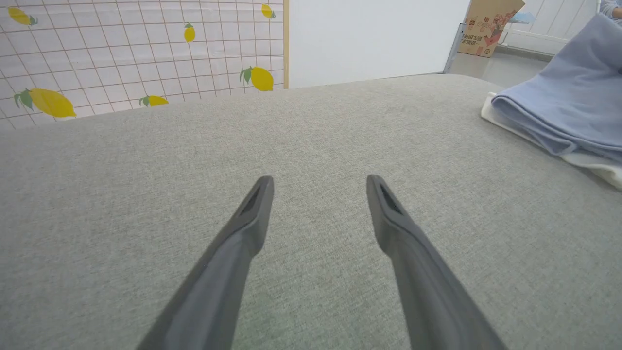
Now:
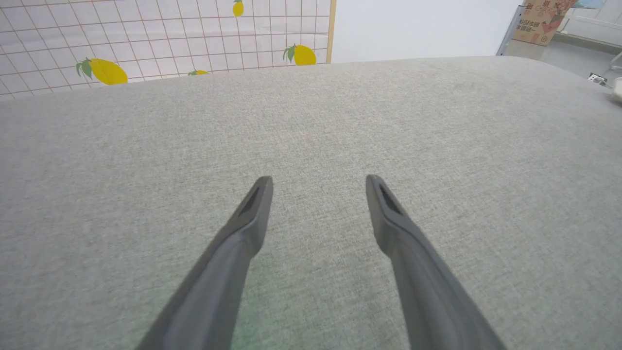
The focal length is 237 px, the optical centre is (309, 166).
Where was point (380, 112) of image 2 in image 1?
[312, 141]
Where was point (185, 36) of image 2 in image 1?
[135, 62]
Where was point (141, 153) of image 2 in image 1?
[60, 204]
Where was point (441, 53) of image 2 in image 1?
[394, 69]
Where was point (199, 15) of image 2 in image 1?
[148, 41]
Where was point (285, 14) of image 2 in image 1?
[239, 38]
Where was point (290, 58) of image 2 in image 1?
[247, 80]
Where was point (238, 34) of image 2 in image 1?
[191, 58]
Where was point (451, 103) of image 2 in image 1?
[380, 127]
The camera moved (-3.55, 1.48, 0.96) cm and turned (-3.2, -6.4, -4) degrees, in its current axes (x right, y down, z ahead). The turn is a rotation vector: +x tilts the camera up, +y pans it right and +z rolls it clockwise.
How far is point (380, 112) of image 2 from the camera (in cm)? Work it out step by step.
Match in image 1: (312, 141)
Lens distortion: small
With the camera's turn undone = (312, 141) rotated by (3.2, 6.4, 4) degrees = (341, 128)
Disparity in x = 341 - 380 = -39 px
Pixels from centre = 341 - 309 = 32 px
Depth = (focal length * move right - pixels from centre * move ahead) / disparity = (237 * (-3.55) - 32 * 0.96) / (-39) = (-841.35 - 30.72) / (-39) = -872.07 / (-39) = 22.4 cm
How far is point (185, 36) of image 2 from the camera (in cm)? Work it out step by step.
Match in image 1: (135, 62)
Lens distortion: small
With the camera's turn undone = (135, 62) rotated by (3.2, 6.4, 4) degrees = (176, 43)
Disparity in x = 176 - 185 = -9 px, too small to triangulate
Depth by eye ~ 66.0 cm
